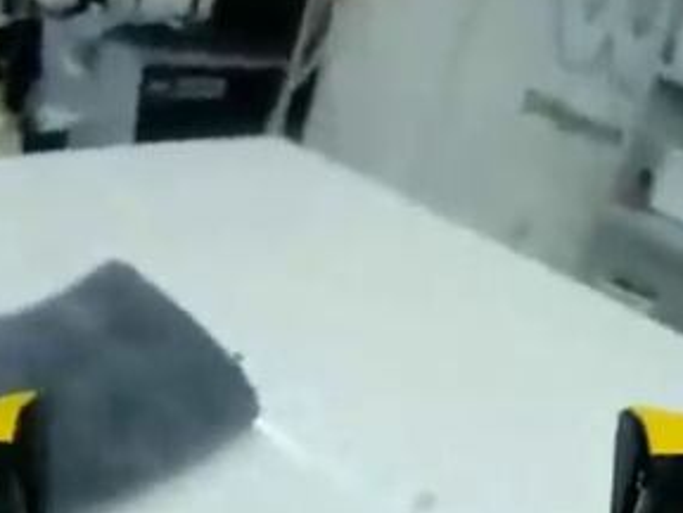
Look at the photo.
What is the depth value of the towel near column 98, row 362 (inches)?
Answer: 12.6 inches, roughly.
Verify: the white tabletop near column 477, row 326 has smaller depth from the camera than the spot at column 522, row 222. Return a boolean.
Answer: true
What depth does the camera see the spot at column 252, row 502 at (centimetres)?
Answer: Depth: 31.9 centimetres.
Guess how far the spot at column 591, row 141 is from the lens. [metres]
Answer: It's 2.191 metres away.
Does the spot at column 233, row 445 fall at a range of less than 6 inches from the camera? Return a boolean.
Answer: false
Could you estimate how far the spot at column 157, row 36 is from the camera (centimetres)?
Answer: About 225.2 centimetres from the camera.
